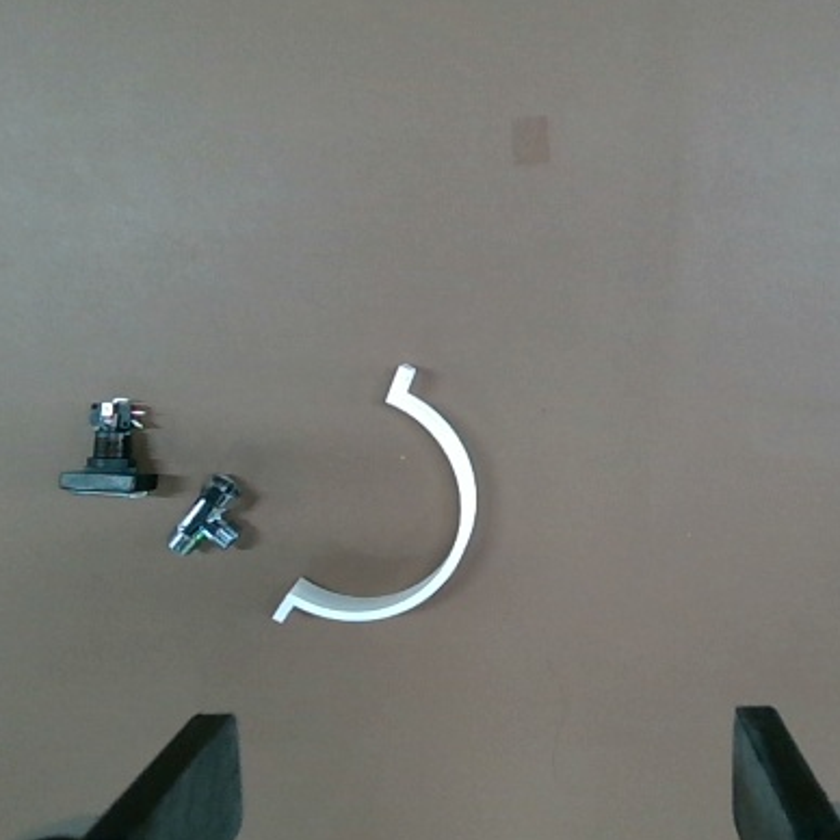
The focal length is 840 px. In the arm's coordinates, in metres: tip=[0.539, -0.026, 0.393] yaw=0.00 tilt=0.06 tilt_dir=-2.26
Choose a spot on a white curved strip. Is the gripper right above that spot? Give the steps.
White curved strip: pixel (308, 596)
Spot straight below the gripper: (552, 425)
Error right in the picture ≈ -0.165 m
Error up in the picture ≈ -0.111 m
Picture right, in the arm's axes = (cos(yaw), sin(yaw)) = (cos(0.00), sin(0.00)) = (1.000, 0.000)
Picture up, in the arm's axes = (-sin(yaw), cos(yaw)) = (0.000, 1.000)
Move = error right × picture right + error up × picture up = -0.165 × (1.000, 0.000) + (-0.111) × (0.000, 1.000) = (-0.165, -0.111) m
New position = tip + move = (0.539, -0.026) + (-0.165, -0.111) = (0.374, -0.137) m
Length of the move = √((-0.165)² + (-0.111)²) = 0.199 m
Lined up (within 0.02 m)? 0.199 ≥ 0.02, so no
